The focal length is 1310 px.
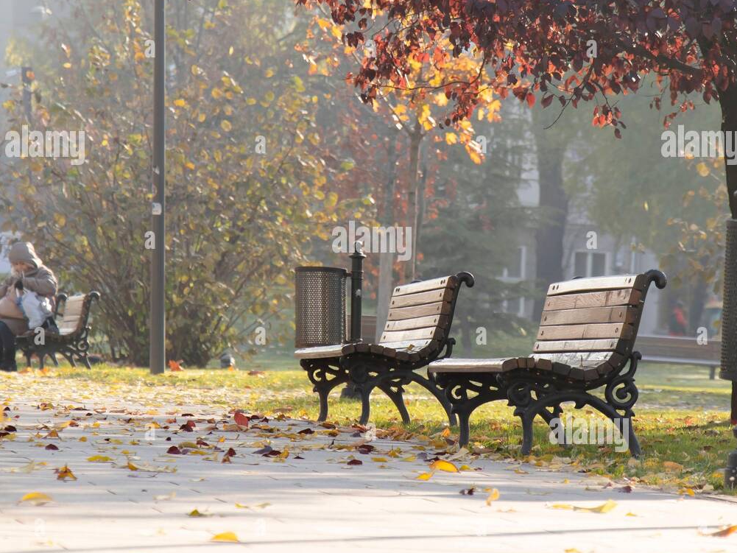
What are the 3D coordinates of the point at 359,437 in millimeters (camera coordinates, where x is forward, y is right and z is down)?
(8759, -59, 1073)

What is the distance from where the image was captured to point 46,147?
18.4m

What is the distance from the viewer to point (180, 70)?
35383 mm

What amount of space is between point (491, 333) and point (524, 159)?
233 inches

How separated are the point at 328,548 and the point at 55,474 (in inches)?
87.0

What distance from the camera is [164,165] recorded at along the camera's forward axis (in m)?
16.8

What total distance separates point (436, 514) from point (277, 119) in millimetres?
22109

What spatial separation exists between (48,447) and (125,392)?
17.9ft

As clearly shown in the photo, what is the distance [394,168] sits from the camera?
107ft

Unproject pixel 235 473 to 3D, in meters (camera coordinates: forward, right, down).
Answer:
(6.41, -0.65, 0.96)

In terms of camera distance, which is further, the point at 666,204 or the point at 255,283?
the point at 666,204

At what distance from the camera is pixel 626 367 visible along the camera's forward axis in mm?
25645

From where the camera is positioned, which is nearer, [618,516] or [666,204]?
[618,516]

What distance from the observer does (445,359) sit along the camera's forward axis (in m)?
8.72

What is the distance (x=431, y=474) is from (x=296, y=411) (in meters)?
4.20

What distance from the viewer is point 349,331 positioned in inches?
464

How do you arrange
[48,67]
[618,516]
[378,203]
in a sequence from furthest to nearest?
[48,67]
[378,203]
[618,516]

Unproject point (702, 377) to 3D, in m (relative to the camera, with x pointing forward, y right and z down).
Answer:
(28.80, 7.33, 2.22)

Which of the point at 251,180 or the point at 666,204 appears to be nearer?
the point at 251,180

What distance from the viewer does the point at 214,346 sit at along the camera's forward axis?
738 inches

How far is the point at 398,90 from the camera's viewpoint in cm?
1378

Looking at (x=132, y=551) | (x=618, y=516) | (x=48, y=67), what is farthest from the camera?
(x=48, y=67)

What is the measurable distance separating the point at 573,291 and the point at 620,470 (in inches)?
64.0
